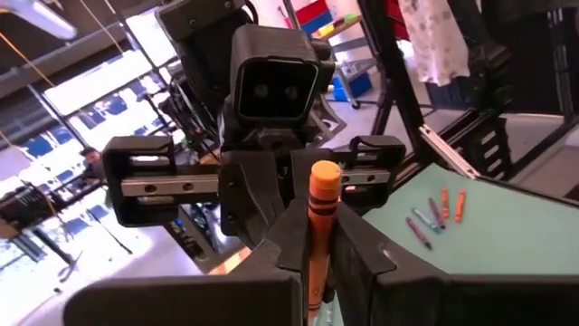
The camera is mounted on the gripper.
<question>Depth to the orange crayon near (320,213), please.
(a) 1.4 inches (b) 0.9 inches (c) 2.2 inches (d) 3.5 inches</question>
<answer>d</answer>
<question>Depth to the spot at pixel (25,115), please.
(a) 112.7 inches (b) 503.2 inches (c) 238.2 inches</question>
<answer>a</answer>
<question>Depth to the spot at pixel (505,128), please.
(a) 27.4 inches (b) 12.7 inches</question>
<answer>a</answer>
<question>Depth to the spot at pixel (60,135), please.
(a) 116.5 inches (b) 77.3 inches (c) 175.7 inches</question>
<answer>a</answer>
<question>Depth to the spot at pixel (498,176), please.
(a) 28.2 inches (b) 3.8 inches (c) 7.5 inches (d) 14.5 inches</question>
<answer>a</answer>
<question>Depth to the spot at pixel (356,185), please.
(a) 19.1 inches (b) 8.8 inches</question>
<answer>b</answer>
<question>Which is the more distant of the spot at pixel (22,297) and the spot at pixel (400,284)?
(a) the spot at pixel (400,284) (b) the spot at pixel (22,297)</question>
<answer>b</answer>
